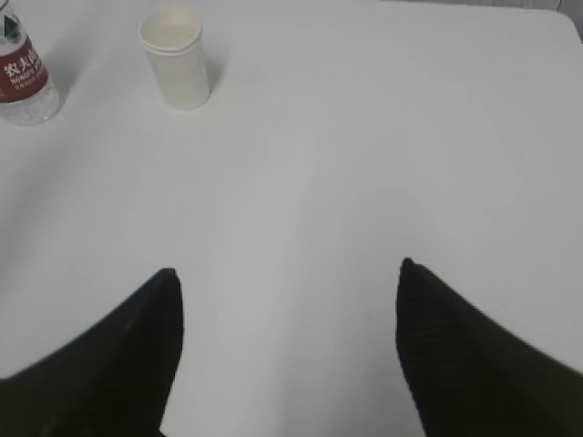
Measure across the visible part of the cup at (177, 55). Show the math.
Real size: about 5.8 cm
Endpoints: (148, 60), (203, 52)
Size in the image = sqrt((203 - 148)^2 + (60 - 52)^2) = 56 px
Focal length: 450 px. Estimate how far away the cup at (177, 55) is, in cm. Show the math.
Depth = focal length * real size / size in the image = 450 * 5.8 / 56 = 46.6 cm
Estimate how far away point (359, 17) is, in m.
0.658
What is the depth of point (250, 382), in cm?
34.1
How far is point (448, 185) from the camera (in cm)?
46.5
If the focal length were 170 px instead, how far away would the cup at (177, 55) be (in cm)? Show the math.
Depth = focal length * real size / size in the image = 170 * 5.8 / 56 = 17.6 cm
